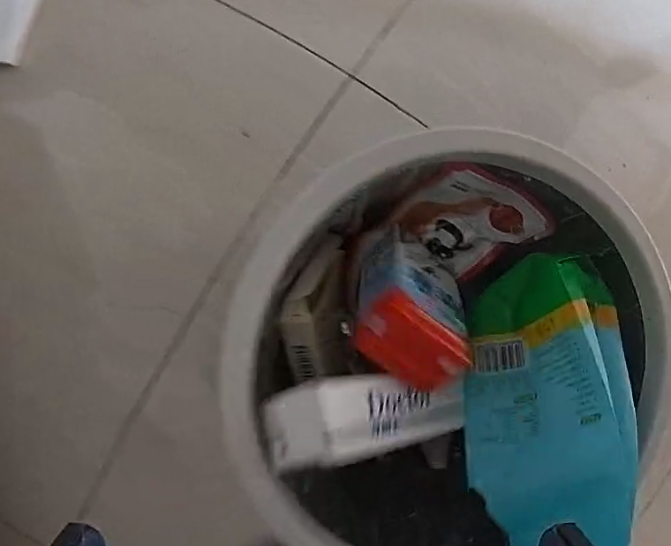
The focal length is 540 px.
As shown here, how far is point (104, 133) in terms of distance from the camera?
0.485 m

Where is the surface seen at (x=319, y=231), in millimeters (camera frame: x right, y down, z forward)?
(-8, -22, 287)

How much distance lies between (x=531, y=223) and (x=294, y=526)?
8.44 inches

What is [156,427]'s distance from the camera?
49.8 cm

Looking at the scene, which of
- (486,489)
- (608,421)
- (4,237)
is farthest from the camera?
(4,237)

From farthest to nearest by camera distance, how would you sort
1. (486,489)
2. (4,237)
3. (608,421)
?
(4,237)
(486,489)
(608,421)

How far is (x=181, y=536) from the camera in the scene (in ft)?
1.652

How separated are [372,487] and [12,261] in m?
0.407

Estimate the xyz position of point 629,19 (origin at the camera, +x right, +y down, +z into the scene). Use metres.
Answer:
(0.357, -0.329, 0.549)

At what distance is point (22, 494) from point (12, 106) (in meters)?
0.412

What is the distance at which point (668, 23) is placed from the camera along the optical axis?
556mm

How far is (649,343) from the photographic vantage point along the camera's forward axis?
278mm

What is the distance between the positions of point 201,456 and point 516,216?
0.378m

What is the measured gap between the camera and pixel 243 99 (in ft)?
1.645

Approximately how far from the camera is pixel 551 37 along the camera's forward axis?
53.7 centimetres

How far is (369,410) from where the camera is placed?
9.84 inches

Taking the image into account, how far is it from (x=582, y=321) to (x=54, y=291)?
46.0 cm

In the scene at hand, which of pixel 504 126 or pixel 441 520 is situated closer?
pixel 441 520

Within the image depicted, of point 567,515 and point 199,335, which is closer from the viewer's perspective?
point 567,515

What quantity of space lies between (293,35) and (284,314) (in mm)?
336

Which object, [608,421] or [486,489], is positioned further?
[486,489]

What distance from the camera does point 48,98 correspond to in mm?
476

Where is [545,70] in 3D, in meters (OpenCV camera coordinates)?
(0.226, -0.230, 0.537)
